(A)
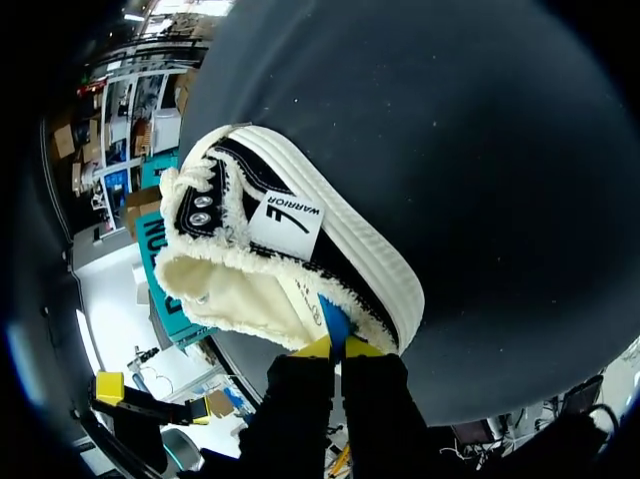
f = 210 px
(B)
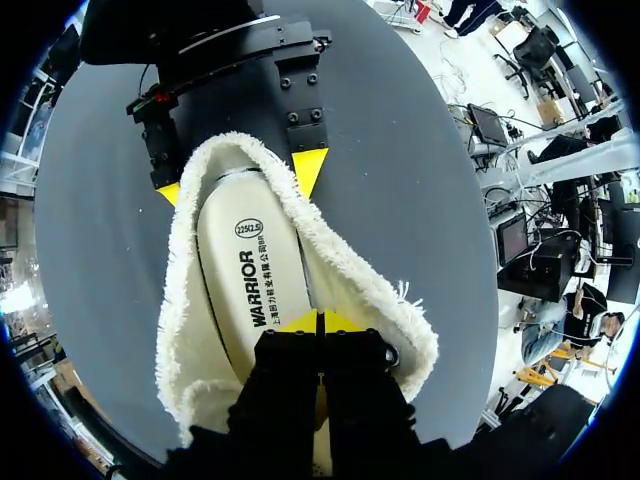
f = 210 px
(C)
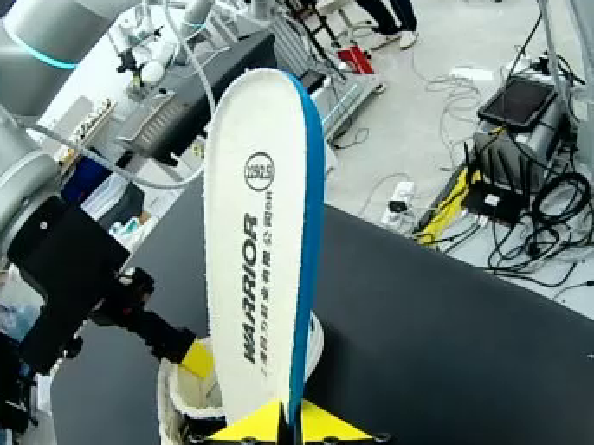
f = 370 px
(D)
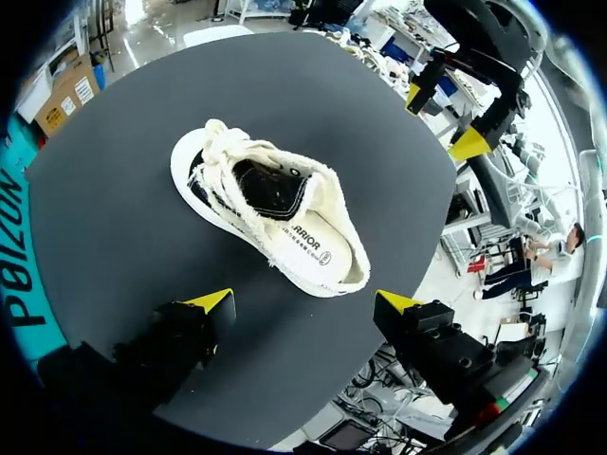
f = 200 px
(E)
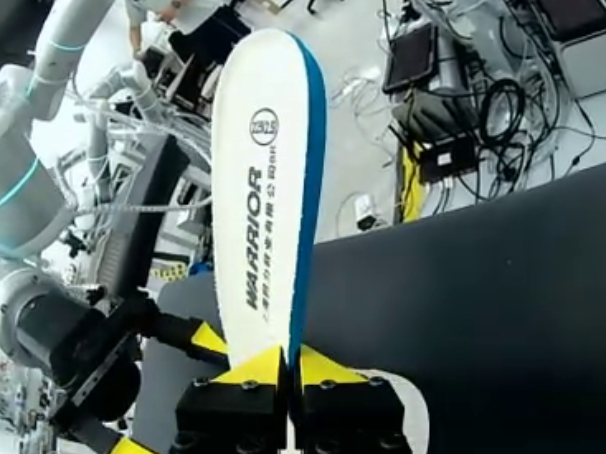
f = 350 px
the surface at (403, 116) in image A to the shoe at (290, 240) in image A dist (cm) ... 9.2
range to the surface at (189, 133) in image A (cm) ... 31.3
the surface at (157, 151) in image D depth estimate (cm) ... 20.3
